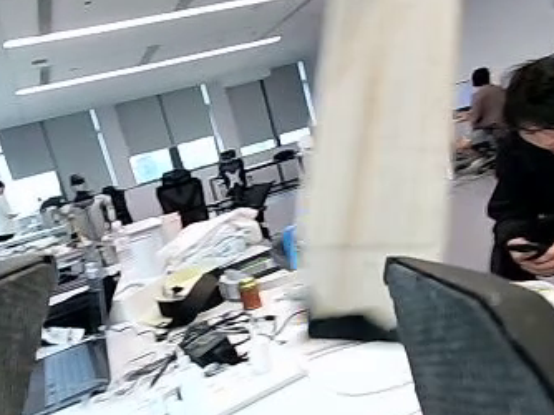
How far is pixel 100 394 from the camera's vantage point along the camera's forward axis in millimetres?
879

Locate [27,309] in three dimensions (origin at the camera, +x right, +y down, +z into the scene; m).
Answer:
(-0.043, 0.018, 0.081)

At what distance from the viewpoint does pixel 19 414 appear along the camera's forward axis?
0.077 meters

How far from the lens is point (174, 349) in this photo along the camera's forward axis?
0.991 metres

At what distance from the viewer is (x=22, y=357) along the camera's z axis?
3.11 inches

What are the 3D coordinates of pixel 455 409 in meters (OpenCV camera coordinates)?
(0.026, 0.030, 0.077)

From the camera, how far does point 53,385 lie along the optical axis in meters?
0.947

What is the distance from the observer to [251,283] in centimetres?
115.7

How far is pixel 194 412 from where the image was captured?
0.696m

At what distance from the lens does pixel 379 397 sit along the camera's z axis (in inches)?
26.52

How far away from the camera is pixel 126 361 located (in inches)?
39.65

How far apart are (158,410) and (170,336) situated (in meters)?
0.334

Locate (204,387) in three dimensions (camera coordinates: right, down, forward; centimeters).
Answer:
(-10.3, 25.9, 69.8)
